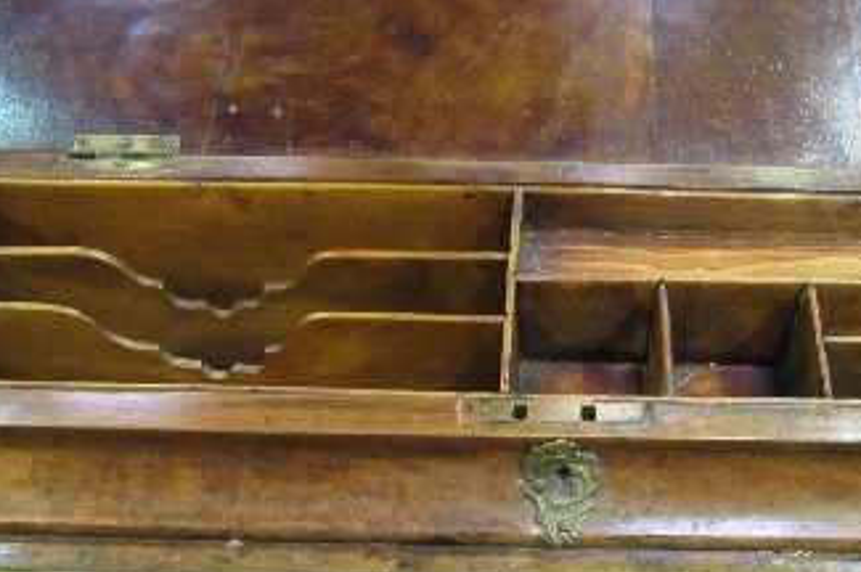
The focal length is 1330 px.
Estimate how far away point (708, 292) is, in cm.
54.9
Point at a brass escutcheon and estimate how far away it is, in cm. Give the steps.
Location: (560, 488)
Edges: (557, 440), (565, 546)
Span in the image = sqrt((565 - 557)^2 + (546 - 440)^2) = 106 px
Physical span: about 4.0 cm
Distance = focal length * physical span / span in the image = 1330 * 4.0 / 106 = 50.2 cm
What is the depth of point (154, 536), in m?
0.504
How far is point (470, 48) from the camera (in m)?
0.614
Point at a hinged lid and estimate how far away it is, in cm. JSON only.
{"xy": [570, 41], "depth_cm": 61.6}
